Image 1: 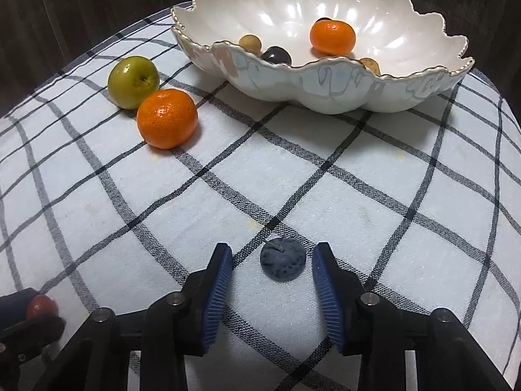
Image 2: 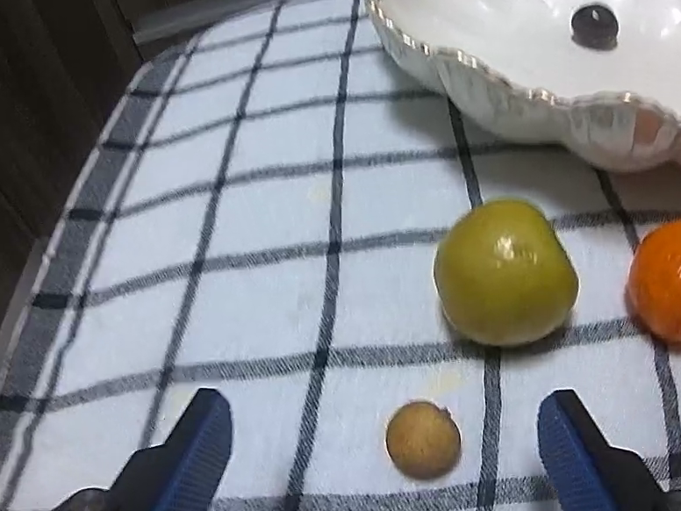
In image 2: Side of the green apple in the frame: right.
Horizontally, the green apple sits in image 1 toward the left.
